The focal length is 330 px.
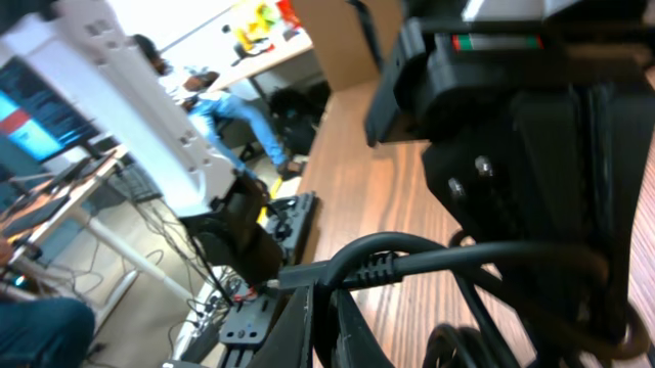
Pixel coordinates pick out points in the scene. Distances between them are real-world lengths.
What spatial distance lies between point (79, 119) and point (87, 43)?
5.125 ft

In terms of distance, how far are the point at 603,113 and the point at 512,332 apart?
0.240 meters

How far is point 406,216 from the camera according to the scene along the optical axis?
42.4 cm

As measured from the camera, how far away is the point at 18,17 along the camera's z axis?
0.220m

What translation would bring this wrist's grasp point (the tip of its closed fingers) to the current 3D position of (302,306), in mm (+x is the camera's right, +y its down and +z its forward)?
(-5, -5, -15)

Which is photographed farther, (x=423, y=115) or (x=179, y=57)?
(x=179, y=57)

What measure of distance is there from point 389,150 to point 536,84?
456 millimetres

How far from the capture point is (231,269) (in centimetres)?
40.1

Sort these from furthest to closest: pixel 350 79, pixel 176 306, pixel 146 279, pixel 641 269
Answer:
pixel 146 279 > pixel 176 306 > pixel 350 79 > pixel 641 269

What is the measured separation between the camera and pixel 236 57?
2.433 m

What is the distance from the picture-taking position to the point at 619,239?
9.5 centimetres

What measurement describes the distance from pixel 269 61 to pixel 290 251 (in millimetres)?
1784

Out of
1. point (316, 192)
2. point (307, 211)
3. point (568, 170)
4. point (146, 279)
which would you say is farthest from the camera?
point (146, 279)

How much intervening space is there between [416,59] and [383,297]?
30.5 cm

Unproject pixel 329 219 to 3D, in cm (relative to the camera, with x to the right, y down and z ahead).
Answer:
(0.7, 5.4, 49.5)

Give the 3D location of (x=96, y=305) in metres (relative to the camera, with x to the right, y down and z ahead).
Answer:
(-1.581, 0.848, 2.283)

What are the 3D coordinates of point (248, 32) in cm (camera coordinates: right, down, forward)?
(-53.4, -106.1, 231.9)

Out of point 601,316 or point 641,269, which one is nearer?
point 601,316

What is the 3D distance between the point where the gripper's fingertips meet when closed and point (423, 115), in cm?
6.6

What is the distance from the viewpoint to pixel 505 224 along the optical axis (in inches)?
4.70

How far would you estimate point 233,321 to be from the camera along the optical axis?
0.377 m

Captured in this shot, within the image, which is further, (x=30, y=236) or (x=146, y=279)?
(x=146, y=279)

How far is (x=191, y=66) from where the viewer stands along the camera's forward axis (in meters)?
2.623

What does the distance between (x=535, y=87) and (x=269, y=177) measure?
2.330m

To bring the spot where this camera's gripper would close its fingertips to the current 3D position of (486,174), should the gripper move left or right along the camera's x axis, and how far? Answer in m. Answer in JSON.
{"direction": "right", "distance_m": 0.054}

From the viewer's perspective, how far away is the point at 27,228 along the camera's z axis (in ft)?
4.447

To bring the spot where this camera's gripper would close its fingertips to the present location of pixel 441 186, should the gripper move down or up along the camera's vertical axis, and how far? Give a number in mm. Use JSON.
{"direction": "up", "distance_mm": 33}
